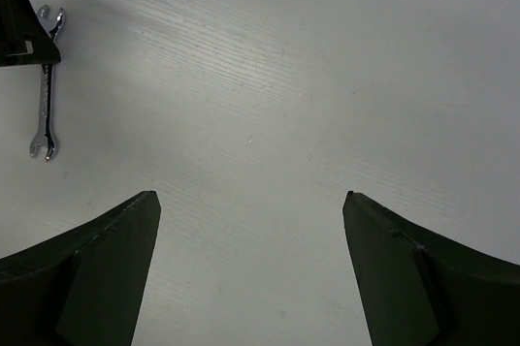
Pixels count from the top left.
hand lateral shift for the held wrench at (45, 110) (cm): left: 18.9
remaining stroke from the fingertips to the held wrench at (45, 110) (cm): 17.2
